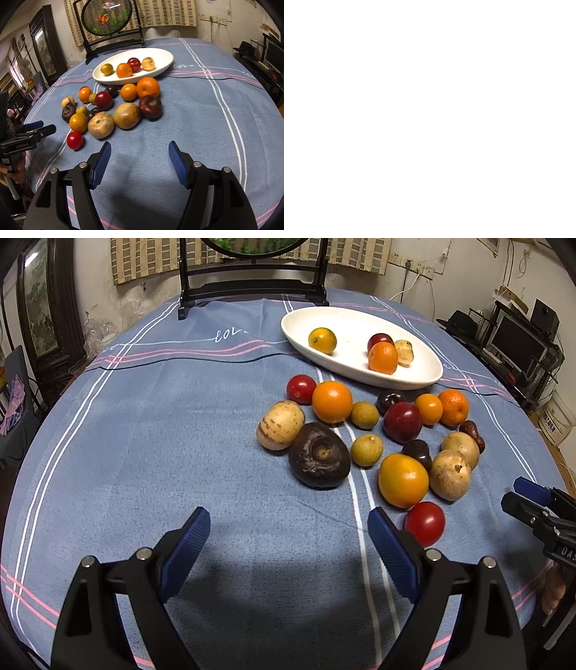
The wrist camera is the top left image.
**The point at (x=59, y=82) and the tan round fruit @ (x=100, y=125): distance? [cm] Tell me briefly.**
Around 46.6 centimetres, point to point.

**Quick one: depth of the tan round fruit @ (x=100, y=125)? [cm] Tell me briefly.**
Looks like 15.8 centimetres.

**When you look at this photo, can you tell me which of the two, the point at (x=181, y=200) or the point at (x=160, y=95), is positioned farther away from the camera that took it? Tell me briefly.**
The point at (x=160, y=95) lies farther out.

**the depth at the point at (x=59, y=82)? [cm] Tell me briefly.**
Somewhere near 41.8 centimetres.

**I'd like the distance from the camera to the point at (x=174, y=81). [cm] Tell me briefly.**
Roughly 24.0 centimetres from the viewpoint.

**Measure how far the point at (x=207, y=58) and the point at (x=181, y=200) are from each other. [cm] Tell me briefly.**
About 42.3 centimetres apart.

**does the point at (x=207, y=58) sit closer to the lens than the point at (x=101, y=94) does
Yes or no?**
No.

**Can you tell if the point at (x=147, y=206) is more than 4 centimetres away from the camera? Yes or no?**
Yes.

